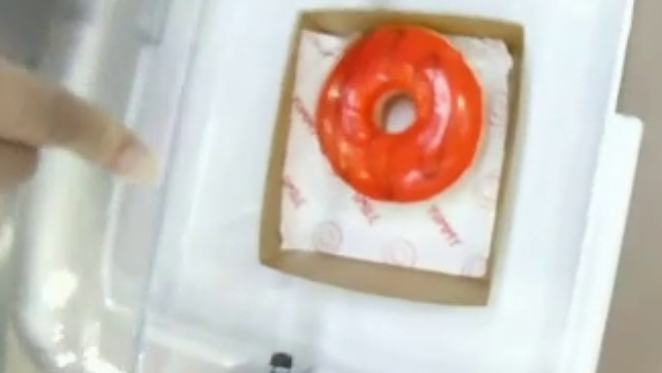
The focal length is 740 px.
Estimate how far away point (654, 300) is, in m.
0.364
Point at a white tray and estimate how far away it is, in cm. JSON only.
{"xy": [186, 318], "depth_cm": 43.2}
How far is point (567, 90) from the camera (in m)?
0.381
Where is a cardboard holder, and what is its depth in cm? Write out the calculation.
Pixel: (353, 274)
Edge pixels: (373, 295), (413, 12)
Size in pixels = √((413 − 373)² + (295 − 12)²) = 286 px
Physical size ≈ 14.8 cm
Distance = focal length × physical size ÷ size in pixels = 740 × 14.8 ÷ 286 = 38.3 cm
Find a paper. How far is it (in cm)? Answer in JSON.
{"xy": [445, 233], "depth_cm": 39.6}
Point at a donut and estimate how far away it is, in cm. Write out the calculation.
Pixel: (394, 64)
Edge pixels: (340, 177), (461, 56)
Size in pixels = √((461 − 340)² + (177 − 56)²) = 171 px
Physical size ≈ 8.7 cm
Distance = focal length × physical size ÷ size in pixels = 740 × 8.7 ÷ 171 = 37.6 cm
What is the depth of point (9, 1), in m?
1.792
